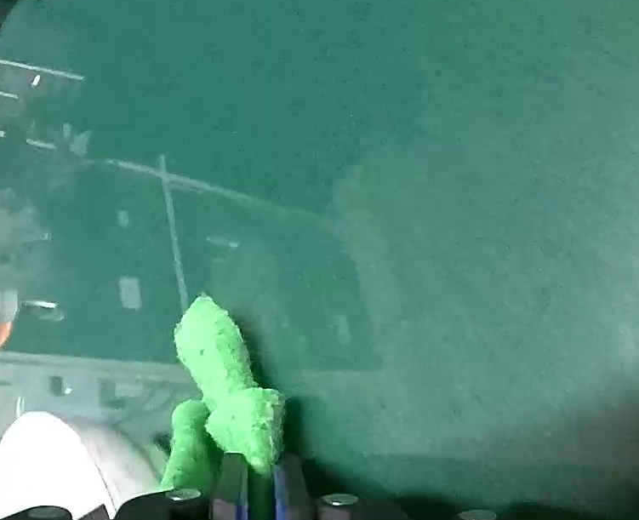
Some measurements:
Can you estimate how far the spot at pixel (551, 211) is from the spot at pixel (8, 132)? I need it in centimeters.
36.5
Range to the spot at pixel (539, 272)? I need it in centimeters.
12.8
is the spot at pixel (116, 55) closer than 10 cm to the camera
No
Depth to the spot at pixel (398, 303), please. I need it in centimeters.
15.1
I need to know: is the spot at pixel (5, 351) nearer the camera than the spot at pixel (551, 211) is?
No
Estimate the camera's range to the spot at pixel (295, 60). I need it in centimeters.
19.1
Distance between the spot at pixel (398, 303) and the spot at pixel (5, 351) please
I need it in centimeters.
26.4
